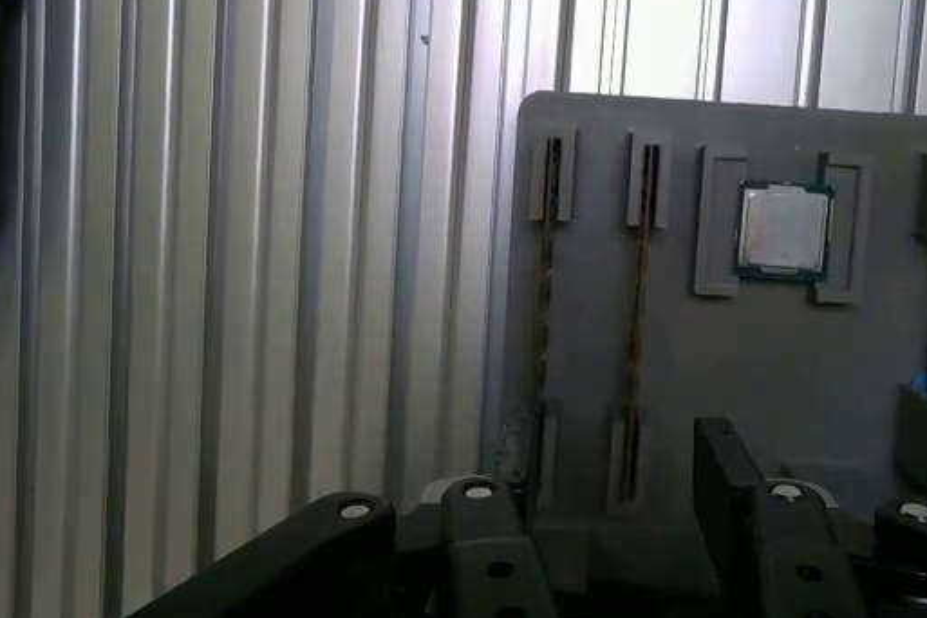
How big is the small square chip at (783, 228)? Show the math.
Real size ~ 3.7 cm
Endpoints: (780, 279), (787, 184)
Size in pixels = sqrt((787 - 780)**2 + (279 - 184)**2) = 95 px
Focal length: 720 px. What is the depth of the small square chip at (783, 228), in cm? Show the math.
Distance from the camera = focal length * real size / size in pixels = 720 * 3.7 / 95 = 28.0 cm
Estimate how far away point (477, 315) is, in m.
0.295
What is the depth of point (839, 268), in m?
0.272
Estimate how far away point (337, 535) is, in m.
0.097
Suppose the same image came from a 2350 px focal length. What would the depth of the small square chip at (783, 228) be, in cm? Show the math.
Distance from the camera = focal length * real size / size in pixels = 2350 * 3.7 / 95 = 91.5 cm
